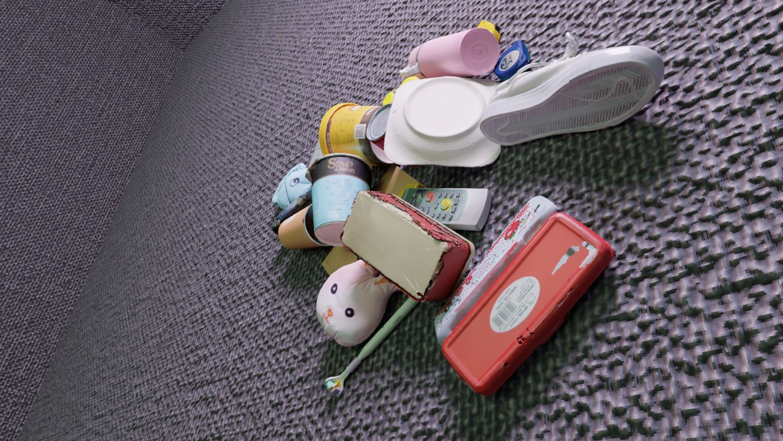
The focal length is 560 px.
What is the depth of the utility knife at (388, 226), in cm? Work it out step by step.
Edges: (347, 230), (430, 230)
Real size across the view ≈ 12.5 cm
Apparent size = 430 - 347 = 83 px
Distance from the camera = focal length · real size / apparent size = 560 · 12.5 / 83 = 84.3 cm
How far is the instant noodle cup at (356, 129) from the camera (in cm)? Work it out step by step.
Edges: (318, 133), (385, 133)
Real size across the view ≈ 11.2 cm
Apparent size = 385 - 318 = 67 px
Distance from the camera = focal length · real size / apparent size = 560 · 11.2 / 67 = 93.6 cm
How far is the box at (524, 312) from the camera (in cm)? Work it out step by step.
Edges: (583, 224), (460, 377)
Real size across the view ≈ 21.2 cm
Apparent size = √((583 - 460)² + (377 - 224)²) = 196 px
Distance from the camera = focal length · real size / apparent size = 560 · 21.2 / 196 = 60.6 cm
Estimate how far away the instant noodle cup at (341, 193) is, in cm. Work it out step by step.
Edges: (340, 153), (340, 246)
Real size across the view ≈ 14.8 cm
Apparent size = 246 - 153 = 93 px
Distance from the camera = focal length · real size / apparent size = 560 · 14.8 / 93 = 89.1 cm
